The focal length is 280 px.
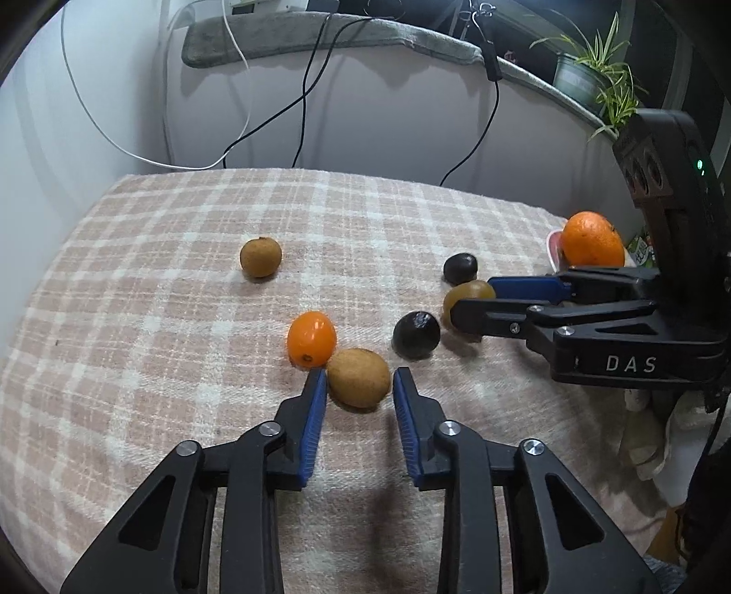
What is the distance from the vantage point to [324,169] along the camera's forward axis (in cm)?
42.2

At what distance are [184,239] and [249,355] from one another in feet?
0.37

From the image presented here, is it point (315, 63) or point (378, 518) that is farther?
point (315, 63)

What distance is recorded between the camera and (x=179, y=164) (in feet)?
1.20

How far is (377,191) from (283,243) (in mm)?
120

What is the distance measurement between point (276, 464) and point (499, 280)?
165 mm

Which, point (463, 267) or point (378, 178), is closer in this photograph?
point (463, 267)

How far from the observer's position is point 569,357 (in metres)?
0.07

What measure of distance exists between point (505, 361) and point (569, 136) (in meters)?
0.51

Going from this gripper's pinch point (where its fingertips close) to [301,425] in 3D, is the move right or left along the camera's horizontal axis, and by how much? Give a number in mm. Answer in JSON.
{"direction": "left", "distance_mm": 18}

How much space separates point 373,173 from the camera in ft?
1.42

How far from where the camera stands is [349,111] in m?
0.35

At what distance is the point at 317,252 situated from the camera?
0.19m

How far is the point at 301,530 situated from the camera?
0.09 metres

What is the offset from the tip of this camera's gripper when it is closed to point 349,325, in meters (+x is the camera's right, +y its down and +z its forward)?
(-0.006, -0.023, 0.026)

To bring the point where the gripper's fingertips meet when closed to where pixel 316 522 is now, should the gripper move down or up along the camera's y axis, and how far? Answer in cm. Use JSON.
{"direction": "down", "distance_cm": 5.4}

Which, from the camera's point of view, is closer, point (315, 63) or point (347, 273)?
point (347, 273)

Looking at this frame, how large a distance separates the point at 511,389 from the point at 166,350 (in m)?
0.20

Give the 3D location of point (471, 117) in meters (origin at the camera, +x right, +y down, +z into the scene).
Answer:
(0.178, -0.298, 0.353)

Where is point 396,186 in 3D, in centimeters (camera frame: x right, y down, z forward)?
(3.7, -12.1, 27.2)

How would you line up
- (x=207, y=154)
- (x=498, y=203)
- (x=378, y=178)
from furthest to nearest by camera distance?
(x=207, y=154), (x=498, y=203), (x=378, y=178)

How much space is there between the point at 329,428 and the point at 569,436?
14.7 centimetres

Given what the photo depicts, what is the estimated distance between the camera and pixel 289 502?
0.302 feet

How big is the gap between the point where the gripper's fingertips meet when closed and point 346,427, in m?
0.03

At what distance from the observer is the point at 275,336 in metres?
0.14

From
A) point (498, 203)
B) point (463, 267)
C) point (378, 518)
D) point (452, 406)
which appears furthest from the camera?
point (498, 203)

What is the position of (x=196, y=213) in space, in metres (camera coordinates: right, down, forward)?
(-0.135, -0.075, 0.196)
